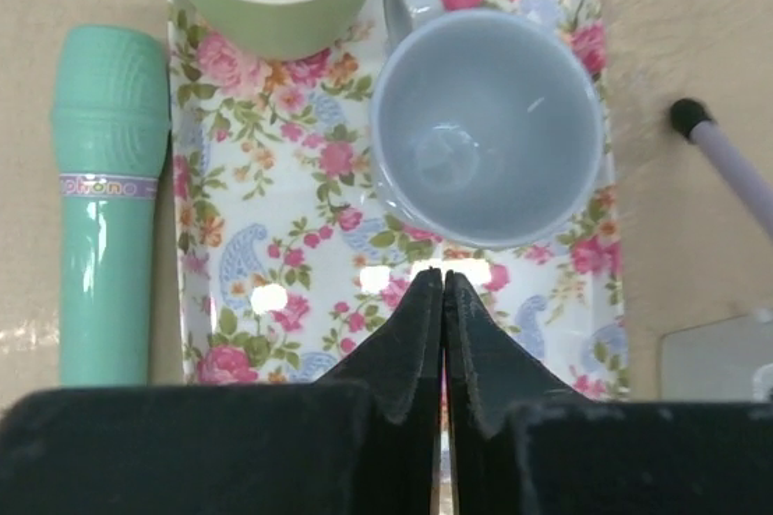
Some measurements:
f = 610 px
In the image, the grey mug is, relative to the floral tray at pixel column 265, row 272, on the right.
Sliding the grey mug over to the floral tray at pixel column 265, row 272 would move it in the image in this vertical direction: down.
